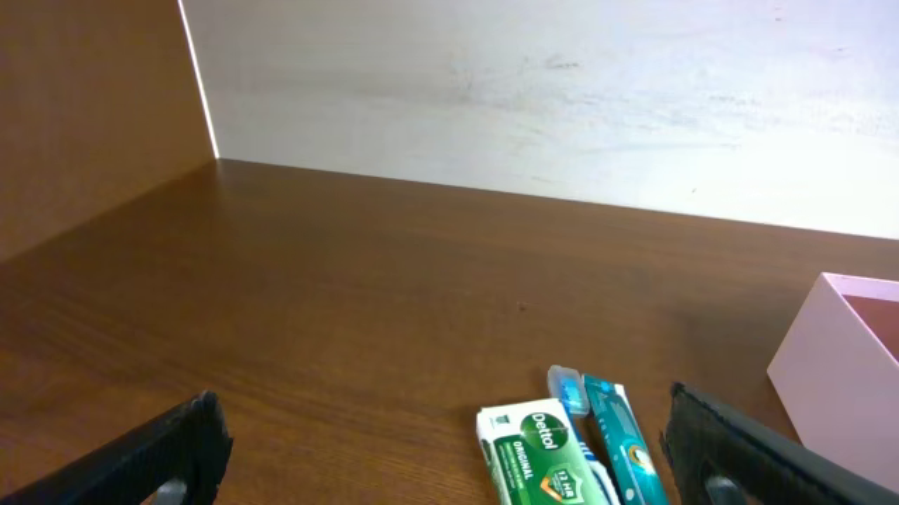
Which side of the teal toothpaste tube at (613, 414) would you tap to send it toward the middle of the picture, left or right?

Right.

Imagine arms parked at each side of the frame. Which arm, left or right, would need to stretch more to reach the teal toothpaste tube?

Left.

